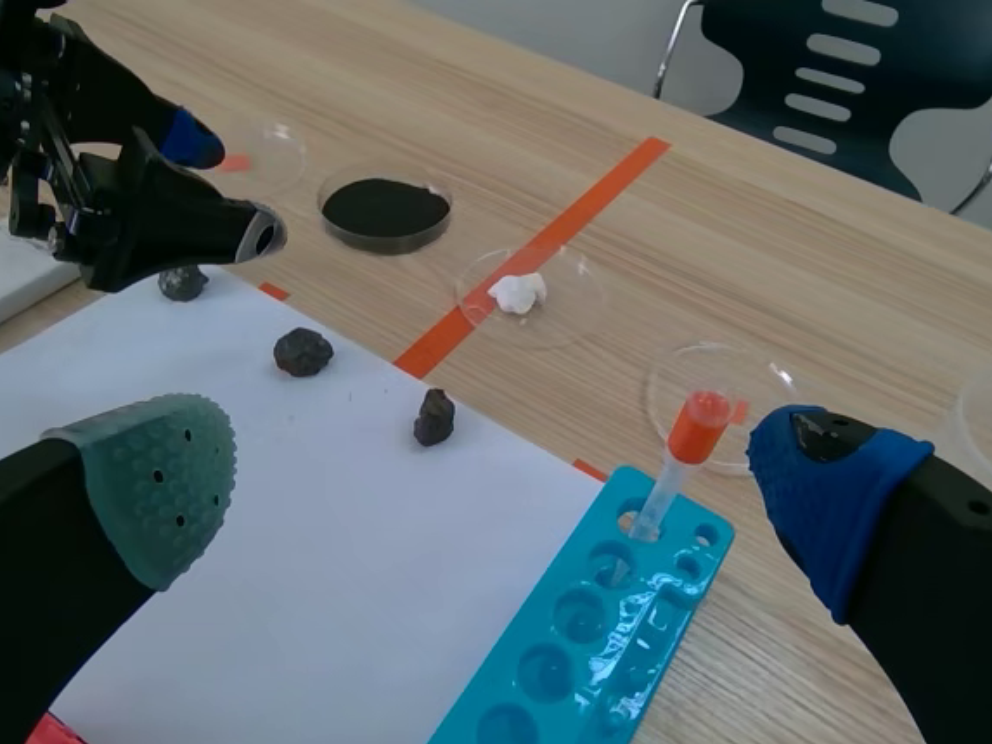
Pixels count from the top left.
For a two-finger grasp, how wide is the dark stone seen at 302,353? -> 2.6 centimetres.
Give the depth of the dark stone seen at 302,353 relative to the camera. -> 35.1 centimetres.
